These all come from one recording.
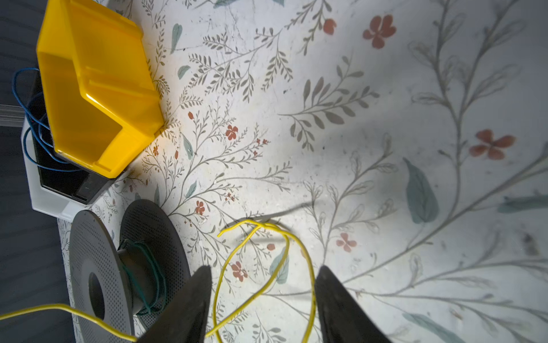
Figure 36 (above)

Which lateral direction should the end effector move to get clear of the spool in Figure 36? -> Right.
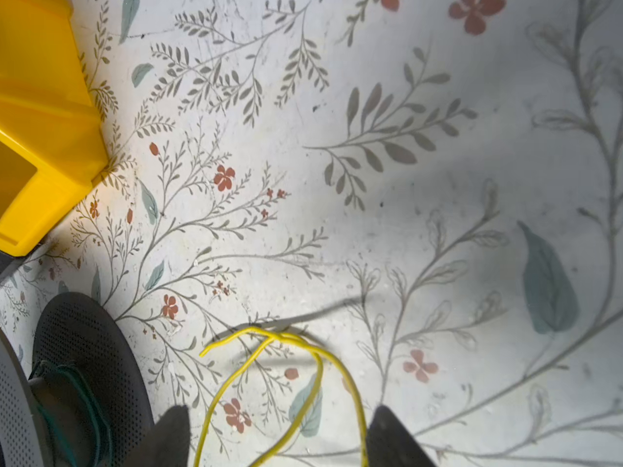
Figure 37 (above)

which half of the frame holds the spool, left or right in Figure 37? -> Left.
